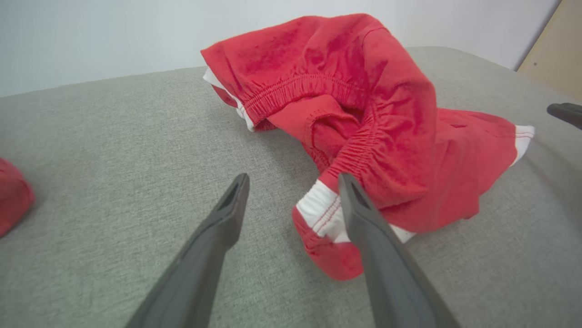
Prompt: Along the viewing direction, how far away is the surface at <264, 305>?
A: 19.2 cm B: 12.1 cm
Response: B: 12.1 cm

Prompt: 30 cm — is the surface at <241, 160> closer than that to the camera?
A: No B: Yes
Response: B: Yes

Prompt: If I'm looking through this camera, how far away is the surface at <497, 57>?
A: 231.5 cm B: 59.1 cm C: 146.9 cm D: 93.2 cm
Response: D: 93.2 cm

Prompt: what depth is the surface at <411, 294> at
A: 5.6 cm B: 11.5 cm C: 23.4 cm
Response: A: 5.6 cm

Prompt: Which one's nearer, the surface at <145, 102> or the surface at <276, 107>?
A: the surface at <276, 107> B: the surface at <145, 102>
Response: A: the surface at <276, 107>

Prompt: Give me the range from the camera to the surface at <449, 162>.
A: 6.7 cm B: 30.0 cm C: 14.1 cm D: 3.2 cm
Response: C: 14.1 cm

